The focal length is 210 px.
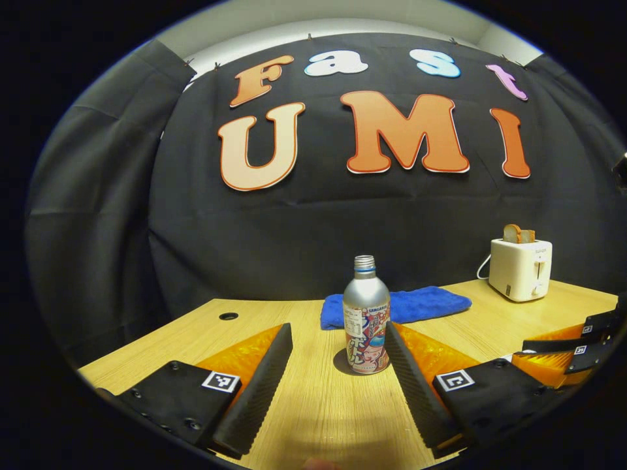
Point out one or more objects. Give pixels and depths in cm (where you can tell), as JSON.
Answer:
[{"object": "dark round coaster", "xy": [343, 365], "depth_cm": 19.2}, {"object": "silver water bottle", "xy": [366, 316]}]

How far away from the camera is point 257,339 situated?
116 mm

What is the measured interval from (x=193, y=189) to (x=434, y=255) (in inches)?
22.42

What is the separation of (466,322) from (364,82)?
1.914ft

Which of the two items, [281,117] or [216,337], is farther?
[281,117]

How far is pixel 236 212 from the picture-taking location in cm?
41.5

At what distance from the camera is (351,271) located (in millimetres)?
393

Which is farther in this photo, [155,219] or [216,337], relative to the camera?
[155,219]

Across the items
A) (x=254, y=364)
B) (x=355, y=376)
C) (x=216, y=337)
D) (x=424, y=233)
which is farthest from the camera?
(x=424, y=233)

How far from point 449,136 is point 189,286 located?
2.399 feet

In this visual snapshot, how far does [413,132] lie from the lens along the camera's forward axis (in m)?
0.339

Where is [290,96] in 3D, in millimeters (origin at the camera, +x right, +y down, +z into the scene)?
(-63, -370, 392)

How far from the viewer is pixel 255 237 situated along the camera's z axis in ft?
1.353

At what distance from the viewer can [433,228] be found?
36.4cm

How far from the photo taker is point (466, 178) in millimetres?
342

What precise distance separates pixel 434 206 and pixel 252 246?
37.7 centimetres

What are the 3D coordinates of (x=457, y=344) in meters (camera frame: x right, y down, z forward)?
(0.176, 0.158, 0.180)

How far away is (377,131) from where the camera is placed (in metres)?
0.350
